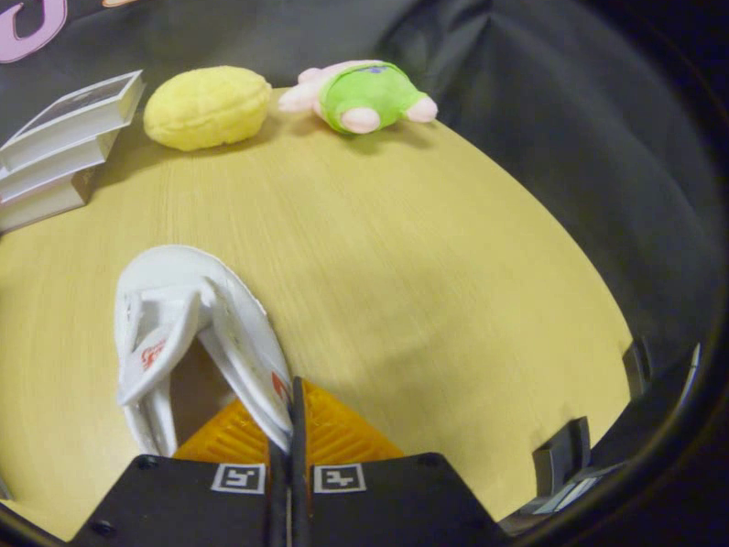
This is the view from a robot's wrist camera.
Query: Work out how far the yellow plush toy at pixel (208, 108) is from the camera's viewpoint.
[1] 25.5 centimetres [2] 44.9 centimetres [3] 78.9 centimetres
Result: 1
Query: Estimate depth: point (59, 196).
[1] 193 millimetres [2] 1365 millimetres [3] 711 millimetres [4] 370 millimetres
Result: 1
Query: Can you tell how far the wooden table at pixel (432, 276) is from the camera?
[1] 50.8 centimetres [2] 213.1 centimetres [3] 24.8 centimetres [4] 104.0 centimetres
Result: 3
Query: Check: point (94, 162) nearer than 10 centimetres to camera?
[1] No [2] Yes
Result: 1
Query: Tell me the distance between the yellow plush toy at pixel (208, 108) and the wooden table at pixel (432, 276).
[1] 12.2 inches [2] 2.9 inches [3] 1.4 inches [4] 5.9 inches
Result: 1
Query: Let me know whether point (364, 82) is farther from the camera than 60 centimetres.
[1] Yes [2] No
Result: 2
